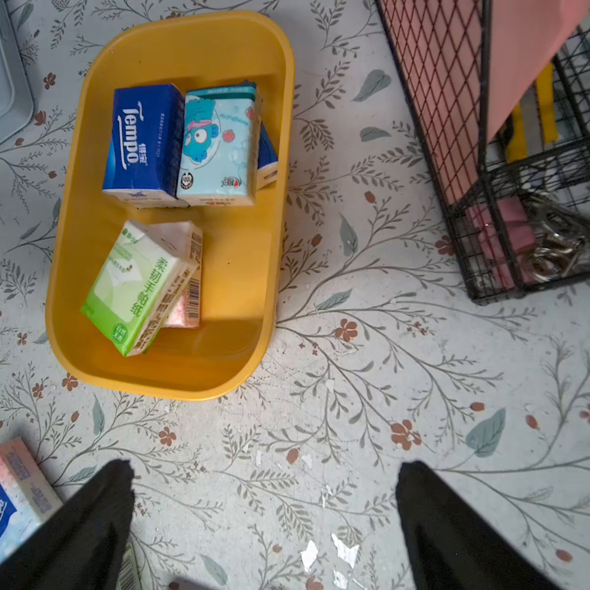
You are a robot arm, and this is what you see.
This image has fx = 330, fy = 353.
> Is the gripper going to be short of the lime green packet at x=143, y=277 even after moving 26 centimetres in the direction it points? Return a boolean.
False
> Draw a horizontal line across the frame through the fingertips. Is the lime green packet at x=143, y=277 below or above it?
Above.
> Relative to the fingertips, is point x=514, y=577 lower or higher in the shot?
Lower.
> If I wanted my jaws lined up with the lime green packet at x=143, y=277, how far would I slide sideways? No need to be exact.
9 centimetres to the left.
